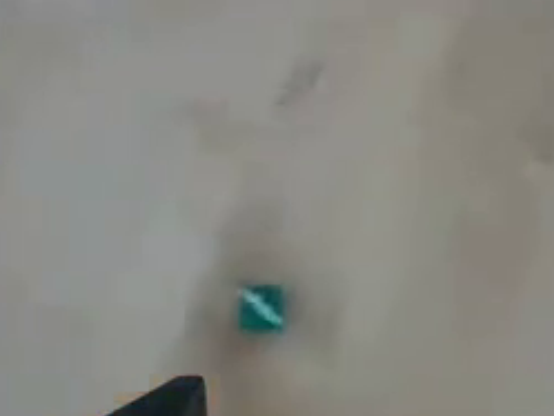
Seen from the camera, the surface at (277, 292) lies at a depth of 247 millimetres.
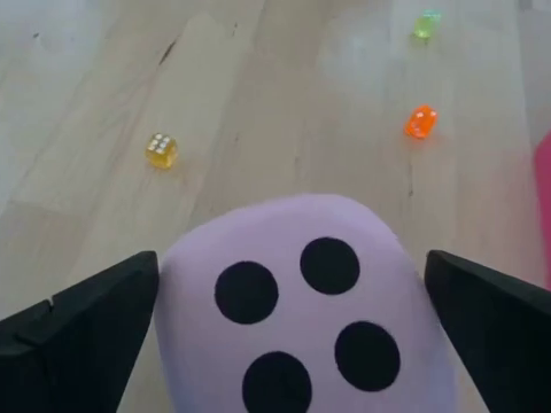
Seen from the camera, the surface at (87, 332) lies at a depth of 70 millimetres.
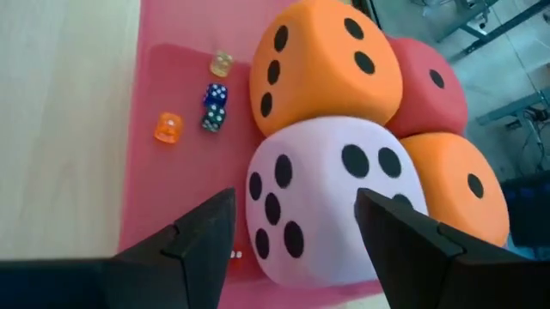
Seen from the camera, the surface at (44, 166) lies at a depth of 142 millimetres.
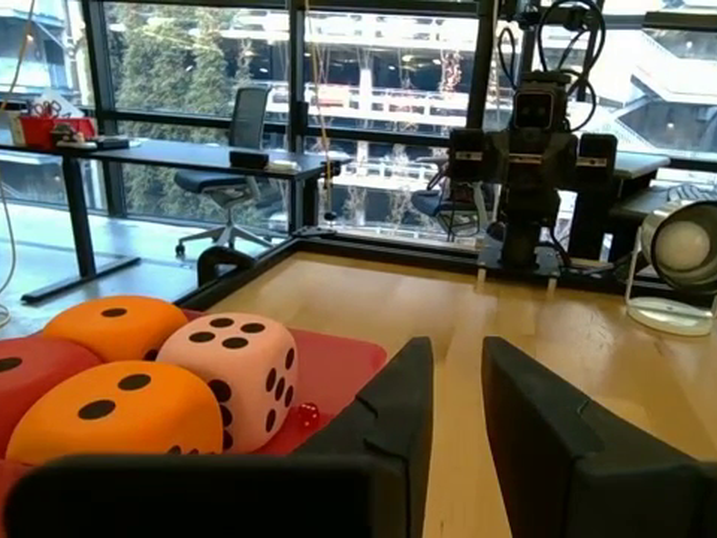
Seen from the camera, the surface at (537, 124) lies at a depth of 571 millimetres.
